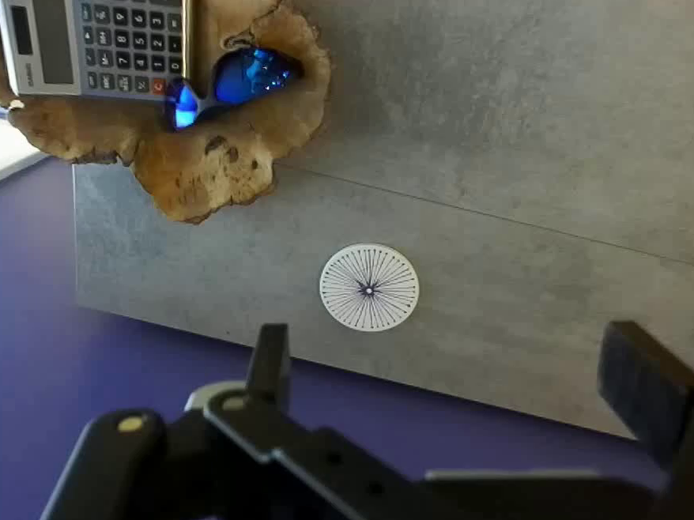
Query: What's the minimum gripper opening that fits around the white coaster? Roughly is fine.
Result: approximately 10 centimetres
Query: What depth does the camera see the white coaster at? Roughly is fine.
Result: approximately 61 centimetres
